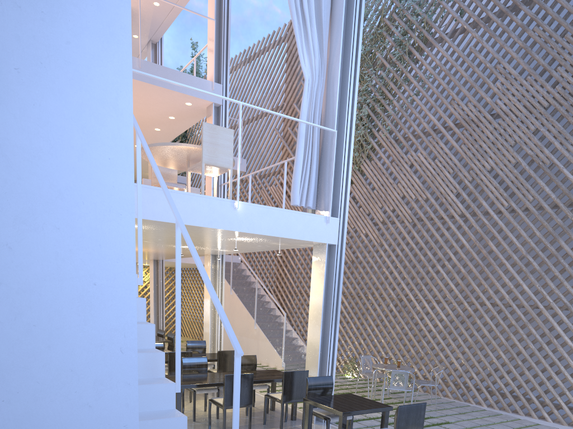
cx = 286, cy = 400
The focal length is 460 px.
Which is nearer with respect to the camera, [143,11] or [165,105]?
[165,105]

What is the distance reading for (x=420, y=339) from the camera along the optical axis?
4.60 m

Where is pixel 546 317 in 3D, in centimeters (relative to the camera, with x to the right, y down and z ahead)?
(208, -66, 367)

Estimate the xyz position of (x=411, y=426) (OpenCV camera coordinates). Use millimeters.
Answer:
(604, 131, 2223)

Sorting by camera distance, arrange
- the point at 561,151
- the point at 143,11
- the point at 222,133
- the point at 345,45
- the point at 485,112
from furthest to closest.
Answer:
1. the point at 143,11
2. the point at 485,112
3. the point at 561,151
4. the point at 345,45
5. the point at 222,133

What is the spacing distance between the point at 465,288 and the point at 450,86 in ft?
10.1

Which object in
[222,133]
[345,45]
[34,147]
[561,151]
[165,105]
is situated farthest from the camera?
[165,105]

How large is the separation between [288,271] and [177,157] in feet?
10.9

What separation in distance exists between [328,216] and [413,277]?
6.50 feet

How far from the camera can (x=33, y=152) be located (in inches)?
20.2

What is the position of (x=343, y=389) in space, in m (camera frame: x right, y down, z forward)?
(0.57, -0.10, 4.54)

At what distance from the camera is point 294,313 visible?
605 centimetres

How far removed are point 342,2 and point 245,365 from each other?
232 cm

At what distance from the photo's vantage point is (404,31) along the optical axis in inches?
176

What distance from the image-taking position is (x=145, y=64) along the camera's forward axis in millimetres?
3837

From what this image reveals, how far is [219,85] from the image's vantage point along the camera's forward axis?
420 centimetres

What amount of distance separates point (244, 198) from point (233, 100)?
14.5 feet

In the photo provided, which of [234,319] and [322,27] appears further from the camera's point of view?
[234,319]

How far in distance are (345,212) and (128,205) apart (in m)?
2.70

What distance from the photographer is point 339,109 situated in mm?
2906

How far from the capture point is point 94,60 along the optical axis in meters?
0.52

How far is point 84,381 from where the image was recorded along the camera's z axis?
593 millimetres
